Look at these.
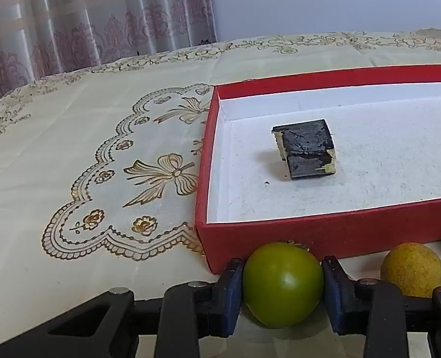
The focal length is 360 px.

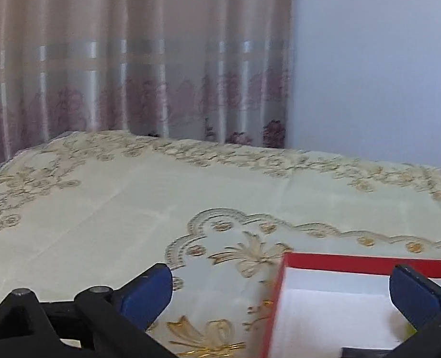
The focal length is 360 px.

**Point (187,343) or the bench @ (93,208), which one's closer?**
point (187,343)

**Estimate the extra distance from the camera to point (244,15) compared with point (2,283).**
81.2 cm

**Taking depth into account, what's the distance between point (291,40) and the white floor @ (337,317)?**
114.5 cm

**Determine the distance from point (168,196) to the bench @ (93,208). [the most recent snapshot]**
9.4 cm

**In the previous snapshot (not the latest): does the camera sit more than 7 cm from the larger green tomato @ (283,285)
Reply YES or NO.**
YES

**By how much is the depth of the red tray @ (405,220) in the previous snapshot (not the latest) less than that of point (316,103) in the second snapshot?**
107.5 cm

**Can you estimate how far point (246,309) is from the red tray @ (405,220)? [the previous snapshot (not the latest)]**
8.3 cm

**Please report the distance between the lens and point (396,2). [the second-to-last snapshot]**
94.0 cm

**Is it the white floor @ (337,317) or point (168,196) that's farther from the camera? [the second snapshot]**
point (168,196)

